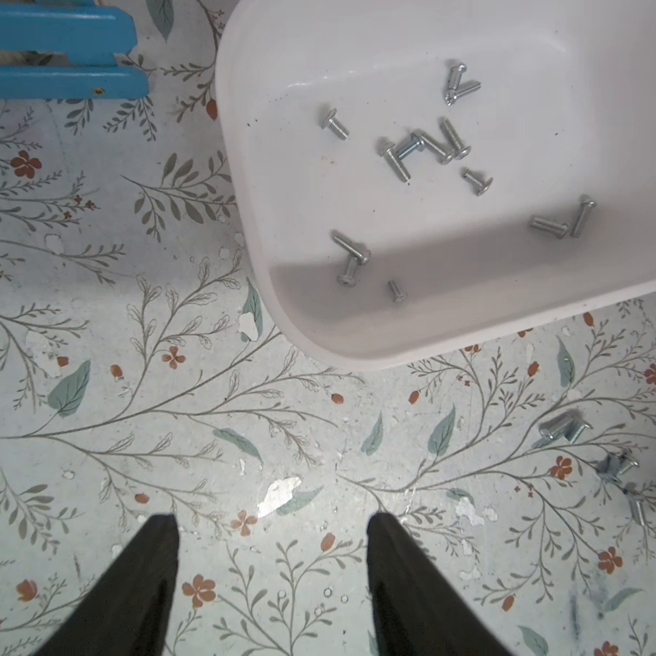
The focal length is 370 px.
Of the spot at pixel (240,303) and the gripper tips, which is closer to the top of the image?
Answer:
The spot at pixel (240,303).
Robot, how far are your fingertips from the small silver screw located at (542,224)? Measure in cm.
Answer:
~24.0 cm.
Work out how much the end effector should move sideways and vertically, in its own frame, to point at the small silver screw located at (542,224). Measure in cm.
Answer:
16.4 cm to the right, 3.7 cm up.
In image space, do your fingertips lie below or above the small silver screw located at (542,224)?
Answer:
Below.
